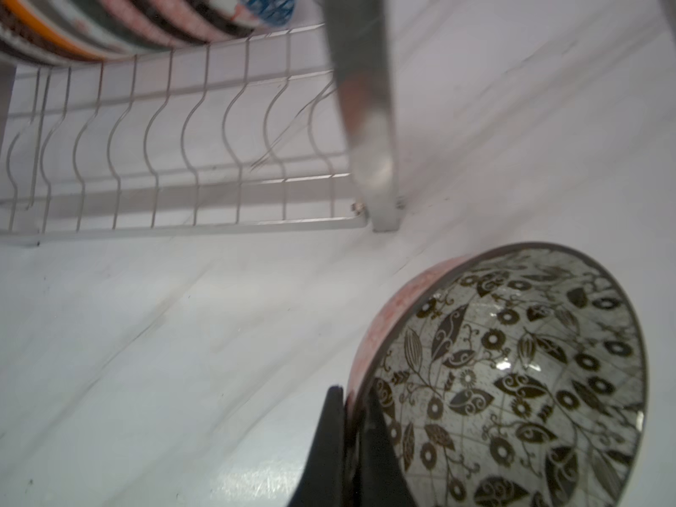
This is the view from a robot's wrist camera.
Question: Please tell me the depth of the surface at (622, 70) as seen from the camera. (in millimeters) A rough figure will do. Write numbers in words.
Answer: Two hundred ten millimetres

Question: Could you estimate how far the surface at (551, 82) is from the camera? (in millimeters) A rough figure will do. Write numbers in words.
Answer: Two hundred twenty millimetres

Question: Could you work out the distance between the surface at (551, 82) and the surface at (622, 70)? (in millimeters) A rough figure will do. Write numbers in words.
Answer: Fifty-two millimetres

